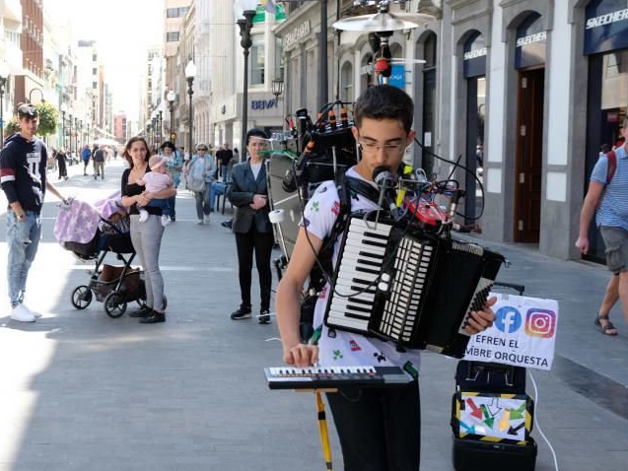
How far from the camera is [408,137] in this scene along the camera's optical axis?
10.7 feet

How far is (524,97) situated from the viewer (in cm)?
1711

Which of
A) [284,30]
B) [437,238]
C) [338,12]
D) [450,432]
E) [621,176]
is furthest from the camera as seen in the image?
[284,30]

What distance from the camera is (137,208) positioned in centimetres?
937

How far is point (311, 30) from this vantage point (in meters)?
33.8

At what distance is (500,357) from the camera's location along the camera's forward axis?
524 cm

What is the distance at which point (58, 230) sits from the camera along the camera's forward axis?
965cm

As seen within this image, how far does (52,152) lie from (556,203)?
5782cm

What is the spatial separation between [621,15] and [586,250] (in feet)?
20.5

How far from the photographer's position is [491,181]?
1797 cm

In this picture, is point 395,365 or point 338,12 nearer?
point 395,365

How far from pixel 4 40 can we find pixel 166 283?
52498 mm

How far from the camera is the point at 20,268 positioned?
9.39 metres

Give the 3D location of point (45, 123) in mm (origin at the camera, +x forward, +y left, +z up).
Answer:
(70398, 19025, 7938)

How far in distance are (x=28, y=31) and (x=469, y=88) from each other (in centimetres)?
6571

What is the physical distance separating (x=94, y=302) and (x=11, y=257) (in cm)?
157

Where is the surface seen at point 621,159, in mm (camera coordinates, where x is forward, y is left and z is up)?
(8378, -2569, 638)

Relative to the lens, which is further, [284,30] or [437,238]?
[284,30]

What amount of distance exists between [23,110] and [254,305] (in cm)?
309

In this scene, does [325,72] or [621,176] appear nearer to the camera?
[621,176]

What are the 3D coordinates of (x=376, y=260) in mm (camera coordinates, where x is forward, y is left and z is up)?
(3003, -186, -75)

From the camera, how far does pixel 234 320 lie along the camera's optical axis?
9543mm

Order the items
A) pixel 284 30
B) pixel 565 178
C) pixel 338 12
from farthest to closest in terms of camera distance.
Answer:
pixel 284 30 → pixel 338 12 → pixel 565 178
